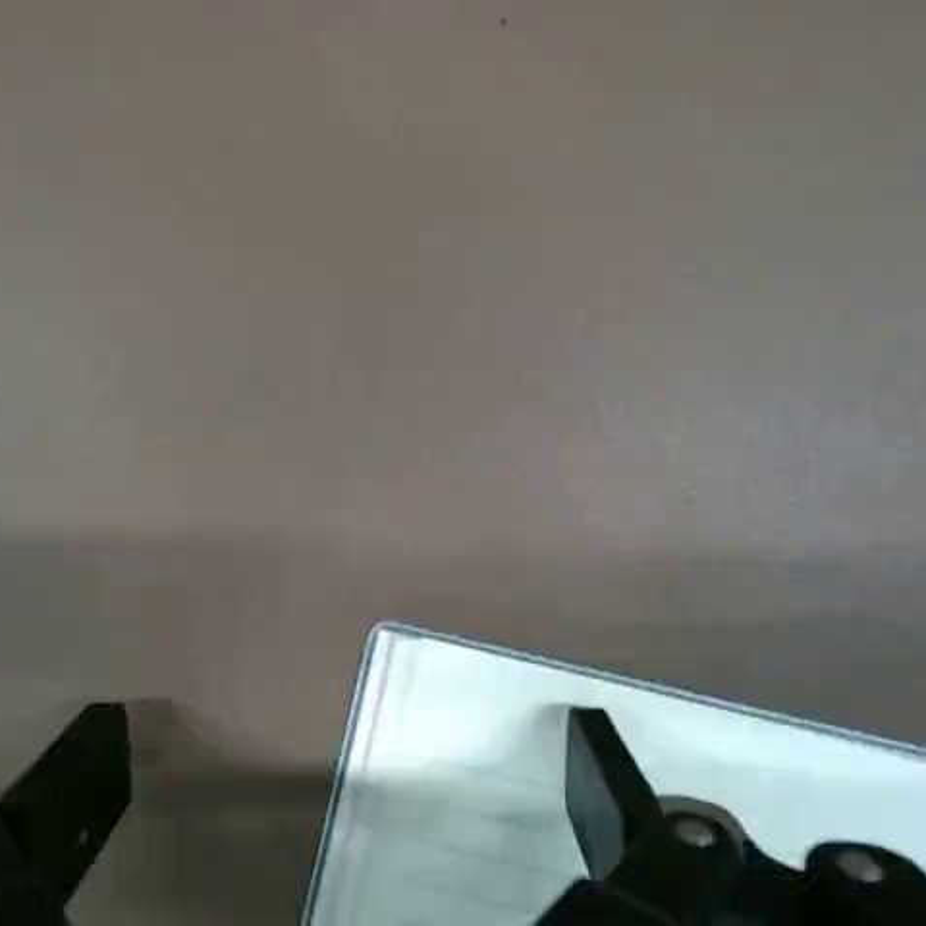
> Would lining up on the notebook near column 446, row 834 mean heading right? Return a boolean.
True
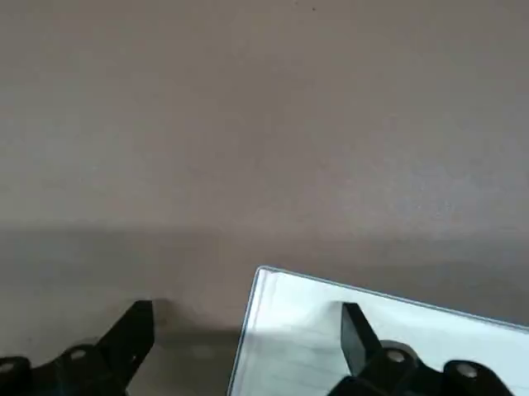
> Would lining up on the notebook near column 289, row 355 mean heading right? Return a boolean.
True
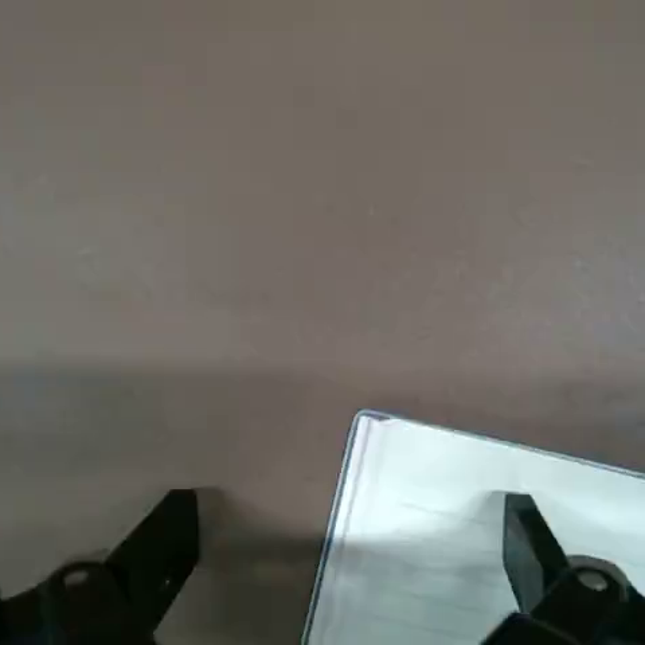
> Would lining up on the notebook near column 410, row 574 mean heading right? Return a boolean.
True
